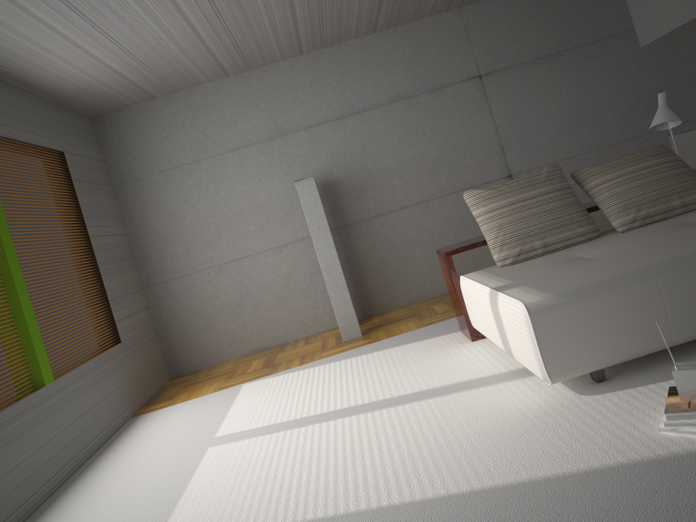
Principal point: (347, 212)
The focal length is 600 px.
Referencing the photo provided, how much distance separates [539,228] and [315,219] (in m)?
2.41

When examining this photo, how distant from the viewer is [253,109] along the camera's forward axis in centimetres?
696

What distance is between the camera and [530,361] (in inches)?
123

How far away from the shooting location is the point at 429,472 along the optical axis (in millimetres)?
2670

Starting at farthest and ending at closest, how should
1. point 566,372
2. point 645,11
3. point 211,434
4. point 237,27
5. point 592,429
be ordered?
point 645,11 > point 237,27 > point 211,434 > point 566,372 > point 592,429

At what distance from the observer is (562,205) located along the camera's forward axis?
4374 millimetres

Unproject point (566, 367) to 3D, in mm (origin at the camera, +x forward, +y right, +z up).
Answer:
(2994, 1089, -769)

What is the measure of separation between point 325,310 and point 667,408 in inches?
190

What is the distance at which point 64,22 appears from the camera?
4361 millimetres

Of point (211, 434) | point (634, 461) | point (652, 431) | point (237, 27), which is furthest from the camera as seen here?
point (237, 27)

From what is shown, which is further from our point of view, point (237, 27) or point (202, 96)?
point (202, 96)

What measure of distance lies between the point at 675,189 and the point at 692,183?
14 centimetres

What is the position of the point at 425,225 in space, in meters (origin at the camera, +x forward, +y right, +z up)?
(6.99, 0.91, -0.15)

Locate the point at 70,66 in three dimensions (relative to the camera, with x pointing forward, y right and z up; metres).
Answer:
(5.21, -2.41, 1.27)

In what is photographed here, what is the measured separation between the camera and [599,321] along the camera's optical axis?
300 cm

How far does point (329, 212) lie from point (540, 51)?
3104 millimetres

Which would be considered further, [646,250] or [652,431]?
[646,250]

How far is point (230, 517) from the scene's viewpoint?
9.29 feet

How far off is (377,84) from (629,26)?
120 inches

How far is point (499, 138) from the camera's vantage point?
23.0ft

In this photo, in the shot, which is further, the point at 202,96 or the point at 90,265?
the point at 202,96

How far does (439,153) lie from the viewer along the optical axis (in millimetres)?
7006

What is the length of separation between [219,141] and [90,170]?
142 cm
